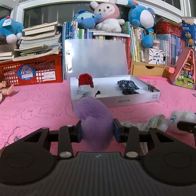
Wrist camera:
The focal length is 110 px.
> Which object lies further away from the lens, the point at (172, 42) or the fluffy purple pompom seen at (95, 119)?
The point at (172, 42) is deeper.
> What's the depth of the point at (67, 74) in this frame?
19.0 inches or so.
> How far apart are the fluffy purple pompom seen at (95, 119) and the point at (59, 58) in real space, point to point?
About 17.6 inches.
> depth of the point at (42, 124)
The depth is 9.5 inches.
> Tell me how far into the scene the point at (111, 136) sits, measured from the camera.
I'd estimate 5.0 inches.
> What distance is the point at (59, 58) from the camera at?
Roughly 18.9 inches.
> More than 42 inches between the camera and the point at (109, 55)? True or false?
false
> From this vantage point, how far off is the point at (131, 20)?
Looks like 22.2 inches.
